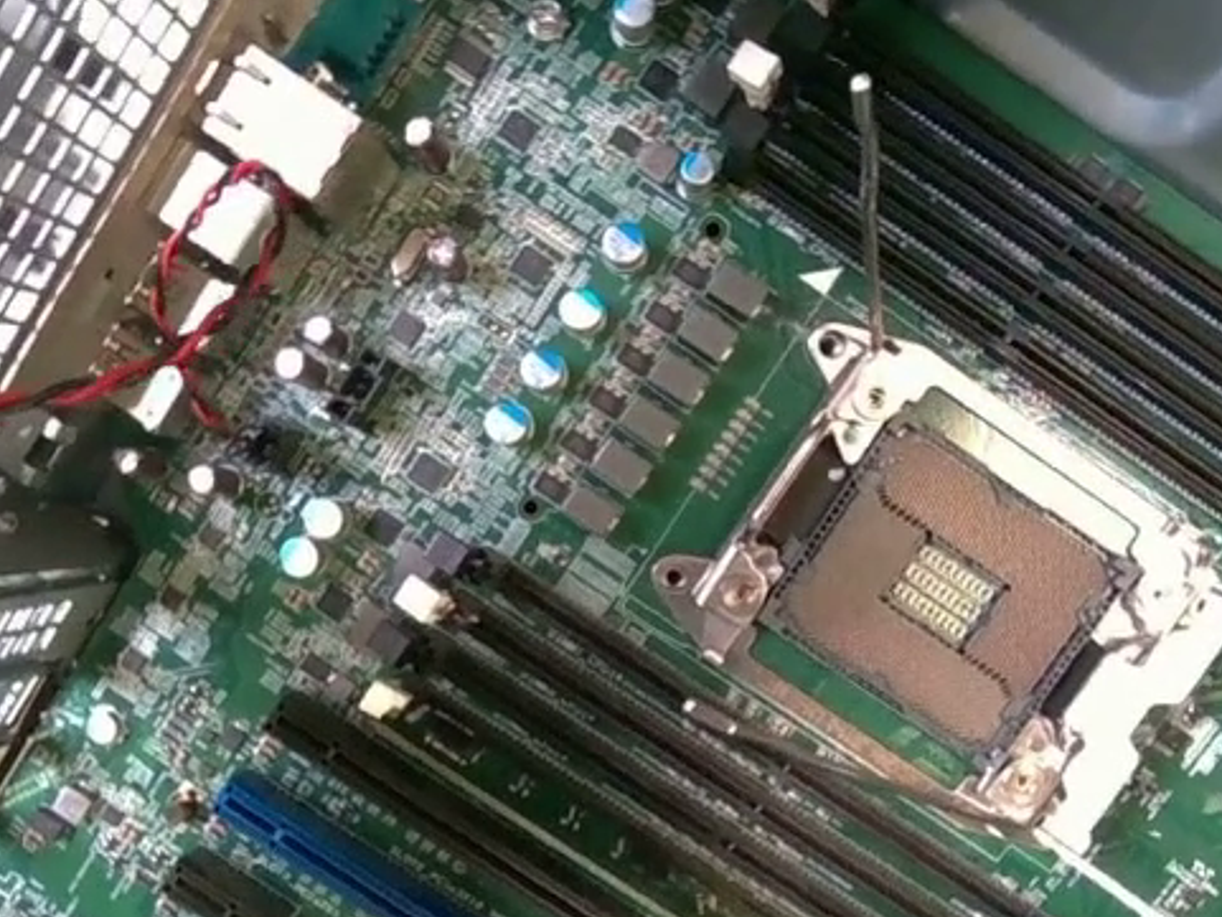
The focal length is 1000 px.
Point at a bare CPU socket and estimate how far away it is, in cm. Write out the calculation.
Location: (943, 590)
Endpoints: (827, 511), (1059, 672)
Span in the image = sqrt((1059 - 827)^2 + (672 - 511)^2) = 282 px
Actual span: about 5.8 cm
Distance from the camera = focal length * actual span / span in the image = 1000 * 5.8 / 282 = 20.6 cm
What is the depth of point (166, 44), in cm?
15.8
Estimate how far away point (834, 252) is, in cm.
20.0
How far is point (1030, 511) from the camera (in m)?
0.202
